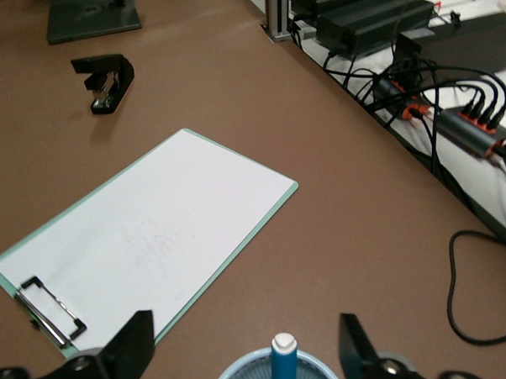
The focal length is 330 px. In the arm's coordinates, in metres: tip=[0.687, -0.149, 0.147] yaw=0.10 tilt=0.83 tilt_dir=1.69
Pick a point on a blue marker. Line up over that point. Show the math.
Blue marker: at (284, 344)
Spot straight below the gripper: (255, 353)
Gap right in the image ≈ 0.018 m
Gap up in the image ≈ -0.001 m
Image right, in the arm's axes = (cos(yaw), sin(yaw)) = (cos(0.10), sin(0.10)) = (0.995, 0.100)
Image up, in the arm's axes = (-sin(yaw), cos(yaw)) = (-0.100, 0.995)
Move = gap right × image right + gap up × image up = 0.018 × (0.995, 0.100) + (-0.001) × (-0.100, 0.995) = (0.018, 0.001) m
Goal = tip + move = (0.687, -0.149) + (0.018, 0.001) = (0.705, -0.148) m
Distance to move = √(0.018² + 0.001²) = 0.018 m
Lined up before the move (within 0.02 m)? 0.018 < 0.02, so yes
